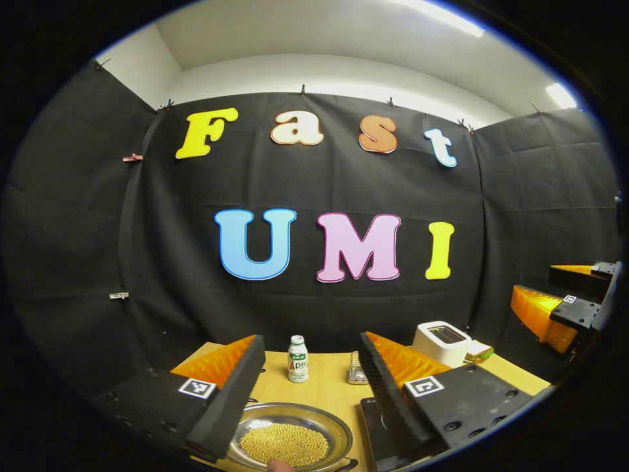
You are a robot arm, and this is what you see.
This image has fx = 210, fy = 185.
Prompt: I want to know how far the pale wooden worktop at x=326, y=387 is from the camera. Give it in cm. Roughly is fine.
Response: 48 centimetres

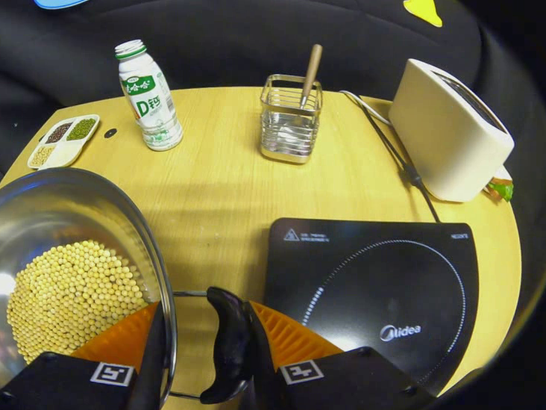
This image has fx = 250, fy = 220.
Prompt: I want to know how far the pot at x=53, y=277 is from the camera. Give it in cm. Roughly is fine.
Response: 14 centimetres

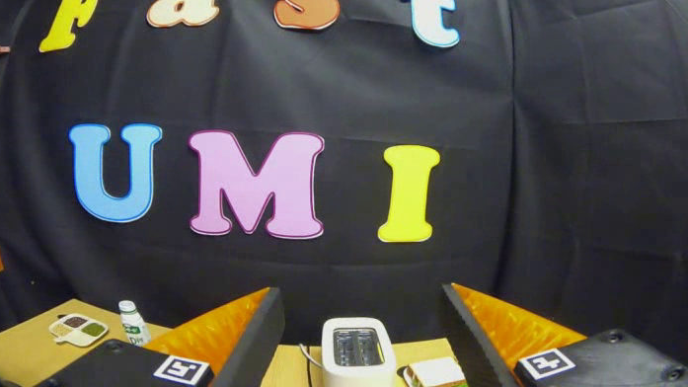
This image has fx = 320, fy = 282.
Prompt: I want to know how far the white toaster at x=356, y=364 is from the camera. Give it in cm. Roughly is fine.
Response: 47 centimetres

